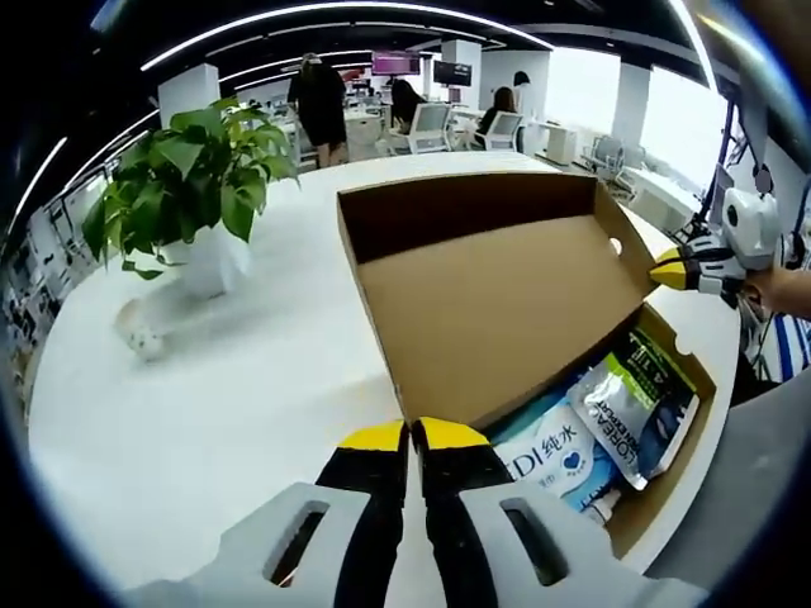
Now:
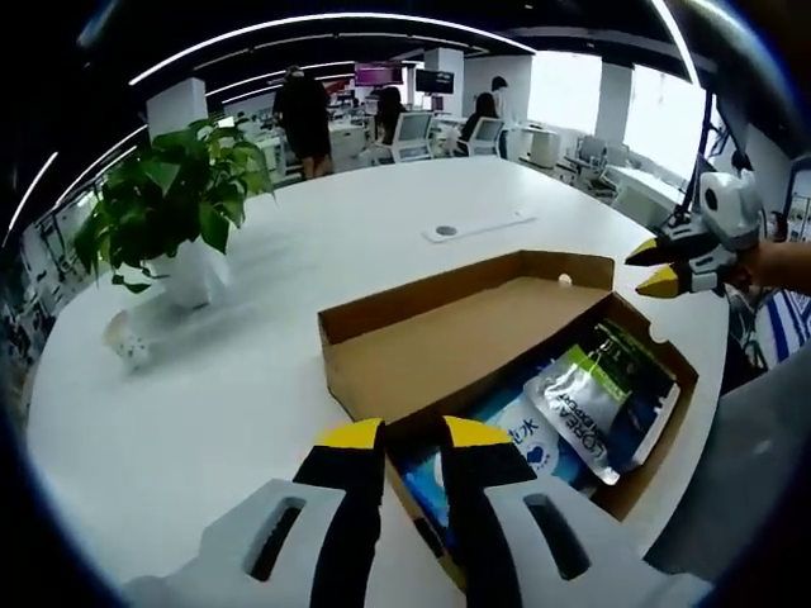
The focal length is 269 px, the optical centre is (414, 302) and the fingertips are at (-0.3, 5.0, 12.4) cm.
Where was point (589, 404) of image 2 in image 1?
[623, 412]
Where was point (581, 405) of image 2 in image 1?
[616, 413]
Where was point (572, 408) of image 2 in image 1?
[608, 416]
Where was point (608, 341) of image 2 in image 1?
[639, 350]
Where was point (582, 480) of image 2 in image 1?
[611, 485]
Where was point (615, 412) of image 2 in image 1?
[645, 420]
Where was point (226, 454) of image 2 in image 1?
[246, 456]
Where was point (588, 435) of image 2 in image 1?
[622, 442]
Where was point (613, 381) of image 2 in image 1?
[644, 390]
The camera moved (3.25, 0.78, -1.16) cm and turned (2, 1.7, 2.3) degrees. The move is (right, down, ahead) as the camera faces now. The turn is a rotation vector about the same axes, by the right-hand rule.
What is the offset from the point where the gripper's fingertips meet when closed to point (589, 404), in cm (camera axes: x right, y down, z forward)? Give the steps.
In image 1: (623, 412)
Lens distortion: too large to triangulate
Depth by eye ≈ 17.7 cm
Right of the camera ≈ 14.6 cm
Down from the camera ≈ 8.6 cm
Offset = (right, down, depth) - fingertips = (14.6, 8.6, 17.7) - (-0.3, 5.0, 12.4) = (14.9, 3.6, 5.3) cm
If I closed now, would that point be between the fingertips? no
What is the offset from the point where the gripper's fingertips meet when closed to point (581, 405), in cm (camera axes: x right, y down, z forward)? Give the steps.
In image 1: (616, 413)
Lens distortion: too large to triangulate
Depth by eye ≈ 17.8 cm
Right of the camera ≈ 13.7 cm
Down from the camera ≈ 8.6 cm
Offset = (right, down, depth) - fingertips = (13.7, 8.6, 17.8) - (-0.3, 5.0, 12.4) = (14.0, 3.6, 5.4) cm
If I closed now, would that point be between the fingertips? no
